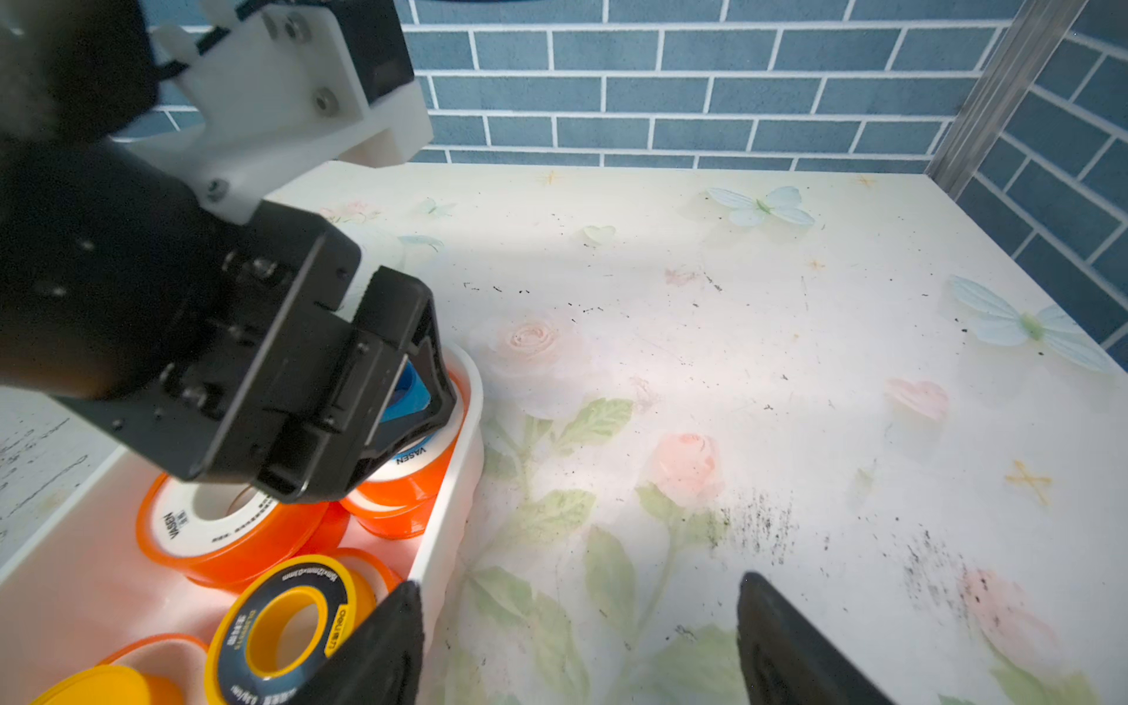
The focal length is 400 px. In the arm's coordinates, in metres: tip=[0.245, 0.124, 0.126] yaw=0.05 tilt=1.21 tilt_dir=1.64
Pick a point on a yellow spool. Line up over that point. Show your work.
Yellow spool: at (103, 684)
Spot straight below the gripper: (585, 673)
Offset right in the picture: about -0.187 m
Offset up in the picture: about -0.008 m
Picture right, in the arm's axes = (cos(yaw), sin(yaw)) = (cos(0.05), sin(0.05)) = (0.999, 0.050)
Picture up, in the arm's axes = (-sin(yaw), cos(yaw)) = (-0.050, 0.999)
Move = offset right * picture right + offset up * picture up = -0.187 * (0.999, 0.050) + (-0.008) * (-0.050, 0.999) = (-0.186, -0.017) m
New position = tip + move = (0.245, 0.124) + (-0.186, -0.017) = (0.059, 0.107) m
Length of the move = sqrt((-0.186)^2 + (-0.017)^2) = 0.187 m
Lined up already (within 0.02 m)? 0.187 >= 0.02, so no
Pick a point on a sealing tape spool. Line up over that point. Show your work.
Sealing tape spool: at (268, 652)
Spot straight below the gripper: (585, 673)
Offset right in the picture: about -0.130 m
Offset up in the picture: about 0.003 m
Picture right, in the arm's axes = (cos(yaw), sin(yaw)) = (cos(0.05), sin(0.05)) = (0.999, 0.050)
Picture up, in the arm's axes = (-sin(yaw), cos(yaw)) = (-0.050, 0.999)
Move = offset right * picture right + offset up * picture up = -0.130 * (0.999, 0.050) + 0.003 * (-0.050, 0.999) = (-0.130, -0.004) m
New position = tip + move = (0.245, 0.124) + (-0.130, -0.004) = (0.115, 0.120) m
Length of the move = sqrt((-0.130)^2 + (-0.004)^2) = 0.130 m
Lined up already (within 0.02 m)? 0.130 >= 0.02, so no
